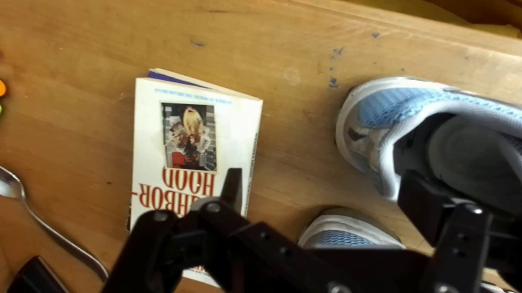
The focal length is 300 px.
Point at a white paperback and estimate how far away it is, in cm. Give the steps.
Pixel: (196, 118)
Opposite edges: (133, 148), (255, 153)
Span in pixels = √((255 − 133)² + (153 − 148)²) = 122 px
Real span ≈ 10.8 cm
Depth = focal length × real span / span in pixels = 300 × 10.8 / 122 = 26.6 cm
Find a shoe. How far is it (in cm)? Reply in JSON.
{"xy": [441, 132], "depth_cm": 22.8}
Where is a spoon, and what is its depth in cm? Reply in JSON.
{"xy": [11, 186], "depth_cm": 35.8}
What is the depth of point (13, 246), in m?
0.394
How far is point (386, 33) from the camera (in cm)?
24.5
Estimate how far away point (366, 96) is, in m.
0.214
